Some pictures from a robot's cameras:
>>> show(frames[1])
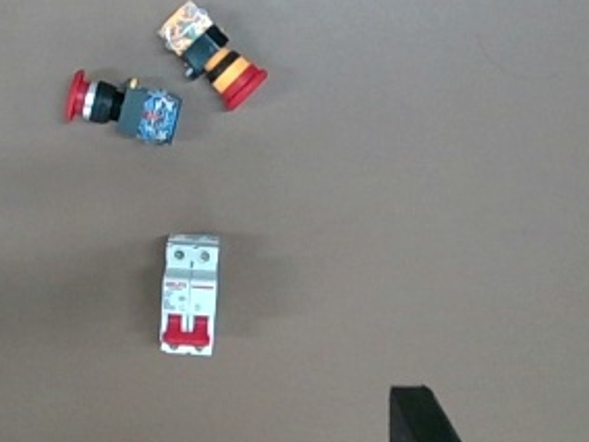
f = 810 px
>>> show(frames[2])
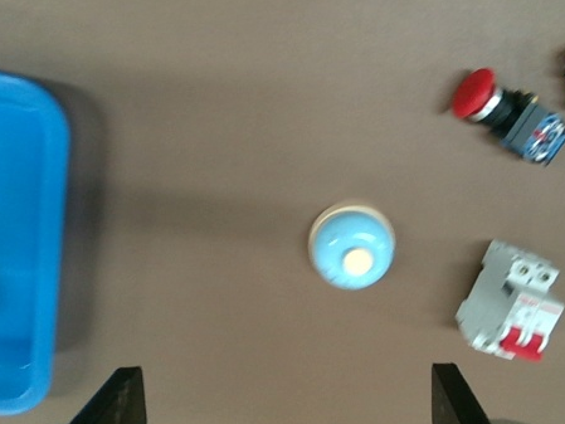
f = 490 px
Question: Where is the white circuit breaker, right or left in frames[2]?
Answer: right

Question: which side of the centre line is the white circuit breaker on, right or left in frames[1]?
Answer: left

